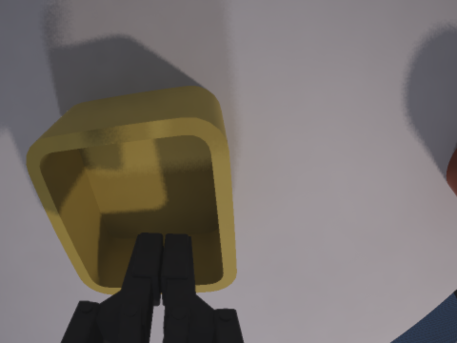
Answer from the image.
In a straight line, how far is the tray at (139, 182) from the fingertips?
About 5.0 cm
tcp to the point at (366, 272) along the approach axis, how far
About 4.8 cm
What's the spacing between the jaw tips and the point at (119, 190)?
About 5.6 cm
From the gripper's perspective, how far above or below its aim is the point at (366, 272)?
Down 8.2 cm
